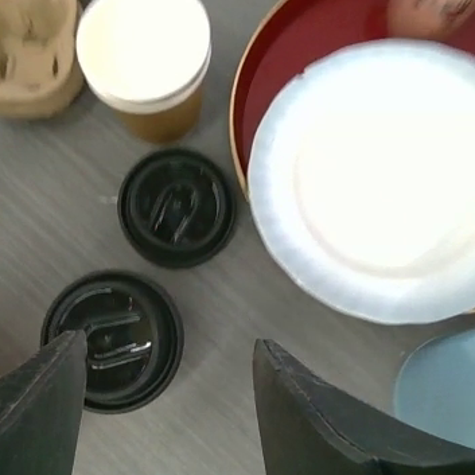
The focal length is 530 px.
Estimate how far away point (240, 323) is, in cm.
40.9
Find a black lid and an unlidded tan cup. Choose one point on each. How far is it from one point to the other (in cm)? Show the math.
Black lid: pixel (128, 318), depth ~ 31.3 cm
Unlidded tan cup: pixel (143, 35), depth ~ 34.3 cm
Offset in the image plane ~ 18.3 cm
Depth offset = 34.3 - 31.3 = 3.0 cm
Distance = sqrt(offset in the image plane**2 + depth offset**2) = sqrt(18.3**2 + 3.0**2) = 18.5 cm
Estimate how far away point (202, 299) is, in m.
0.415
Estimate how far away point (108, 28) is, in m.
0.346
